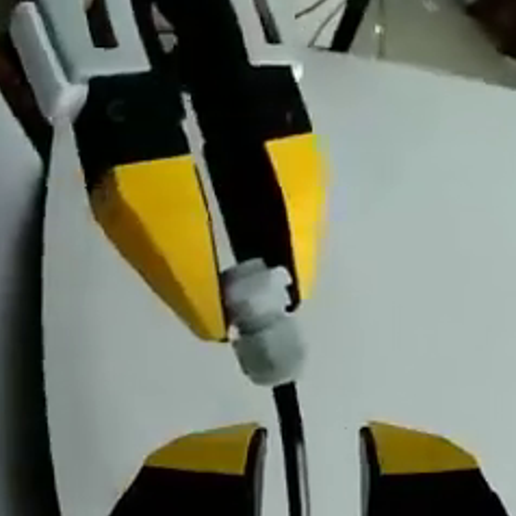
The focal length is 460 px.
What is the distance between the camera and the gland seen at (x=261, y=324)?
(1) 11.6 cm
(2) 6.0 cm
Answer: 1
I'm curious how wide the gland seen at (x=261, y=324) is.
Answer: 1.7 cm
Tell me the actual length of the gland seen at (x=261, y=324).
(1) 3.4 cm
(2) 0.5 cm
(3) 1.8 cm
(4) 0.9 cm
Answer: 1
